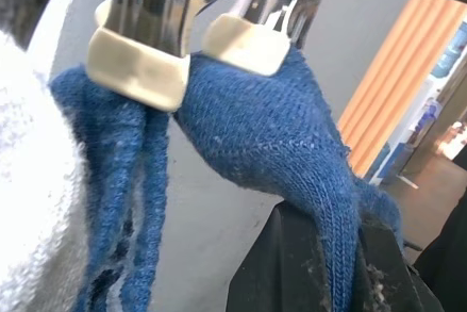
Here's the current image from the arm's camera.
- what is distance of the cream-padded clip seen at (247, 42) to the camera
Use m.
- Approximately 0.090 m.
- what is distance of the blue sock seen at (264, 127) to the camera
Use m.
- Approximately 0.081 m.
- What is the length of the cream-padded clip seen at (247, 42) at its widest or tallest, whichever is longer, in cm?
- I'd guess 1.8 cm.
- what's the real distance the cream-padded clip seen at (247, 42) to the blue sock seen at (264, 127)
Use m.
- Around 0.022 m.
